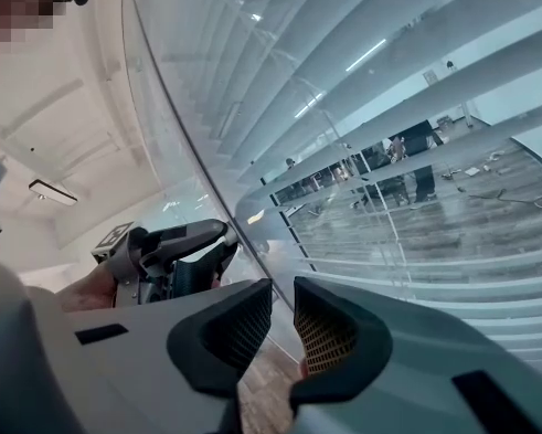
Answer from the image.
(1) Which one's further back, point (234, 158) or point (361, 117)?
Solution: Point (234, 158)
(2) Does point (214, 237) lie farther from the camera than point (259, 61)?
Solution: Yes
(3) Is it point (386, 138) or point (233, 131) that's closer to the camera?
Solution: Point (386, 138)
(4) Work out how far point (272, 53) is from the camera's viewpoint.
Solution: 3.4 inches
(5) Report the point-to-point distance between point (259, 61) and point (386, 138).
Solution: 4.3 inches
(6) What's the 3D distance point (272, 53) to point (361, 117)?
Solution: 3.1 inches
